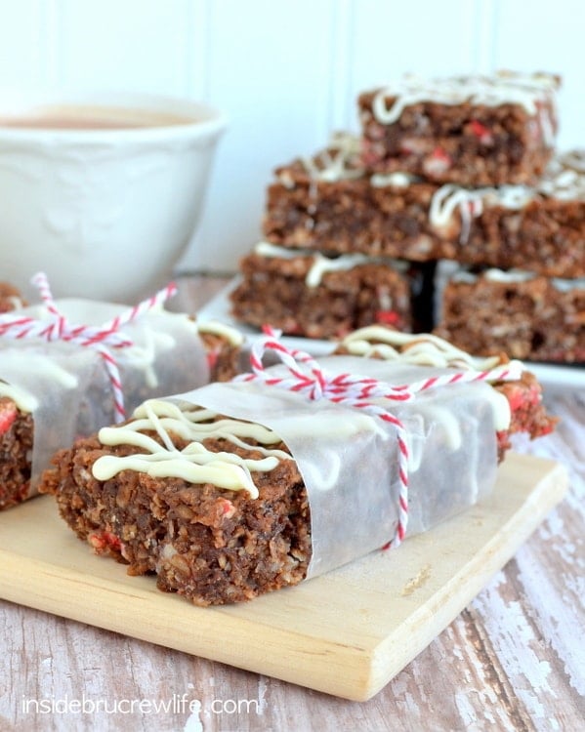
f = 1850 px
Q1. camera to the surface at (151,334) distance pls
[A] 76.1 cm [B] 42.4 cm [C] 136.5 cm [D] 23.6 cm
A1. [B]

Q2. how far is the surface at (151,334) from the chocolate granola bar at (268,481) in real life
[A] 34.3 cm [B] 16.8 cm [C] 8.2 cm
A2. [C]

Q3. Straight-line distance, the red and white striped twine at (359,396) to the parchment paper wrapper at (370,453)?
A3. 2.0 cm

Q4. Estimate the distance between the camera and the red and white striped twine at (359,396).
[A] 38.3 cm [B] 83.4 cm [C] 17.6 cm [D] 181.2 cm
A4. [A]

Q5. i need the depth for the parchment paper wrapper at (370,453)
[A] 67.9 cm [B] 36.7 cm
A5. [B]

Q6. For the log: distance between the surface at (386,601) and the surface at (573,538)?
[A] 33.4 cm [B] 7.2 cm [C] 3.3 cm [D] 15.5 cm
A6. [B]

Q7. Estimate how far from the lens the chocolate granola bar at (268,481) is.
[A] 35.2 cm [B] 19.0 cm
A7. [A]

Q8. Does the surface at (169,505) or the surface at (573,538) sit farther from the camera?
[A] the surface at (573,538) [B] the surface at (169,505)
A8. [A]

